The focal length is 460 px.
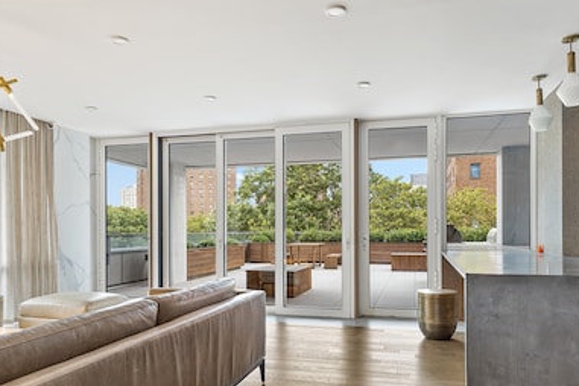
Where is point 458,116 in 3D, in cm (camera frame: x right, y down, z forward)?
(201, -89, 565)

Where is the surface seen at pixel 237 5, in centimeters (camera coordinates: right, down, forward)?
(-32, -113, 291)

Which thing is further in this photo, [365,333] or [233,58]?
[365,333]

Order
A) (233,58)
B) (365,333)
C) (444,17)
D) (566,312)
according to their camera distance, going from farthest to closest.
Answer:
(365,333) → (233,58) → (444,17) → (566,312)

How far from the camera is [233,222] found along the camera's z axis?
6.33m

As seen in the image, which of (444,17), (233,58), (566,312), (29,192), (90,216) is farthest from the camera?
(90,216)

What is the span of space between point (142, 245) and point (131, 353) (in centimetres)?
534

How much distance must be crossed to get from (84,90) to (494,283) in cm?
412

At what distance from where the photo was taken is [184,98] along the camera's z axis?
16.2ft

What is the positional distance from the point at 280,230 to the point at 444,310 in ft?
7.73

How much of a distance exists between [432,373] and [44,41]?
12.5 feet

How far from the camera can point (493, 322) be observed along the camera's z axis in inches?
101

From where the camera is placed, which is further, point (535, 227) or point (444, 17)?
point (535, 227)

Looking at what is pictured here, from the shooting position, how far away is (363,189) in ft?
19.5

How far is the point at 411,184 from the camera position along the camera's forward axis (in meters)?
5.80

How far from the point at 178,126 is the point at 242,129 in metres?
0.87

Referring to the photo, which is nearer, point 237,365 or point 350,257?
point 237,365

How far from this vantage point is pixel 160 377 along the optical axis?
1.99 m

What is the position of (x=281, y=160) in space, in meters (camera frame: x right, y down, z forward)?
(-0.10, -0.41, 6.06)

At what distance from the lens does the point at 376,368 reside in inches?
140

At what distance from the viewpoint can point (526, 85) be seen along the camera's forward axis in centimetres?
450

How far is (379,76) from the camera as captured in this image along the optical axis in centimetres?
424

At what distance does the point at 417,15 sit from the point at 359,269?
3.46 m
